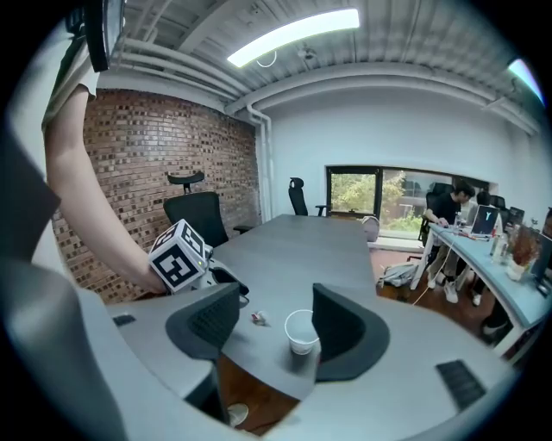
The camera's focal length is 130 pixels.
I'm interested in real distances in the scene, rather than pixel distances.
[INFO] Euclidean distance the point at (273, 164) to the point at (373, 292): 2.38 m.
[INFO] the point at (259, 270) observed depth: 0.51 m.
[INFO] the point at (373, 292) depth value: 0.33 m.
